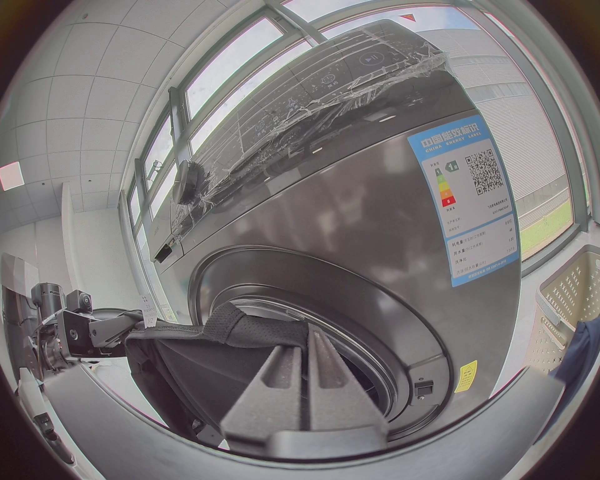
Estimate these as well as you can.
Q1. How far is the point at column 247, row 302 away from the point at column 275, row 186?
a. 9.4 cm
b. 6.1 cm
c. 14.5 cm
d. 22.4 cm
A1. c

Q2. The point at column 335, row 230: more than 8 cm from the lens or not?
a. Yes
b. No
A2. a

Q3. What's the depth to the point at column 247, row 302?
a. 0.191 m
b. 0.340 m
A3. a

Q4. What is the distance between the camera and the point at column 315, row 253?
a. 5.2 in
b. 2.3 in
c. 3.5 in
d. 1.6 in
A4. a

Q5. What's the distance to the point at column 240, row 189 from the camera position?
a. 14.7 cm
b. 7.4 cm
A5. a

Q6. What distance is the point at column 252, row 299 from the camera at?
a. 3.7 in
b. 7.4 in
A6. b

